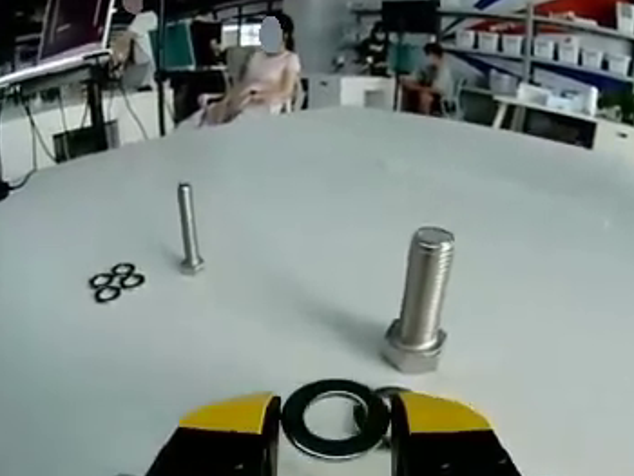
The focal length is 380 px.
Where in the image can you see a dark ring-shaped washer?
[334, 417]

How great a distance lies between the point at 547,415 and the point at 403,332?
0.286 ft

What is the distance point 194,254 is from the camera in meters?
0.25

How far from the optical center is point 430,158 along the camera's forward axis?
1.993ft

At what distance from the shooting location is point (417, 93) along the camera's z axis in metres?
3.70

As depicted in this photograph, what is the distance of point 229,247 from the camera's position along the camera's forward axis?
295 mm

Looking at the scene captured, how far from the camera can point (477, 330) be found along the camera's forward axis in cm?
21.0

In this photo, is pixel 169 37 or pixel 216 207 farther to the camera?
pixel 169 37

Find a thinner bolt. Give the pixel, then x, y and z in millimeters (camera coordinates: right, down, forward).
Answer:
[187,230], at (-84, -4, 239)

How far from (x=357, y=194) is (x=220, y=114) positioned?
197.8 centimetres

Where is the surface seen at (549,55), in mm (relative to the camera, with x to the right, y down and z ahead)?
(2398, -1867, 3065)

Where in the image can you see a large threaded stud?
(422, 299)

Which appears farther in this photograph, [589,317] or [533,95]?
[533,95]

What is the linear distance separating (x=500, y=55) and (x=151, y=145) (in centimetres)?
395.5

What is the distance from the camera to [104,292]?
0.739ft

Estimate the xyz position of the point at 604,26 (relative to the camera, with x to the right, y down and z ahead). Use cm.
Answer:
(292.6, -213.2, 260.1)

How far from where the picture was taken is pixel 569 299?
9.38 inches

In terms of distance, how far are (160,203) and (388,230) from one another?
0.764ft

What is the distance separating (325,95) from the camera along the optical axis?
10.857 ft

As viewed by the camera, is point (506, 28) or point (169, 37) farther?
point (506, 28)
